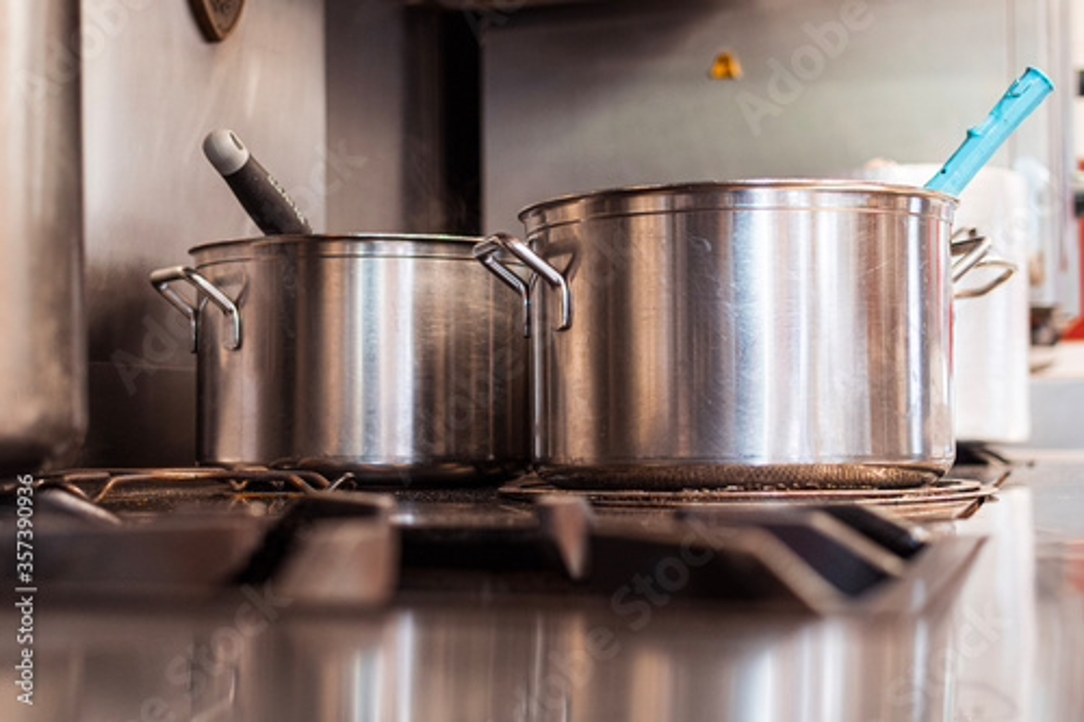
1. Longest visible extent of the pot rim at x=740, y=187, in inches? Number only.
11.8
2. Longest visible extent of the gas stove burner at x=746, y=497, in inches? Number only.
13.3
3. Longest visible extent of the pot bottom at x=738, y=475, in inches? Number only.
11.1
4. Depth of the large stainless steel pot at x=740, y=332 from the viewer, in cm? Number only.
129.4
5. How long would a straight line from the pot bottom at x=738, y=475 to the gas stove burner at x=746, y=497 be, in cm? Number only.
2.9
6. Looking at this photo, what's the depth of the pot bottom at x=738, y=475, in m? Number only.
1.301
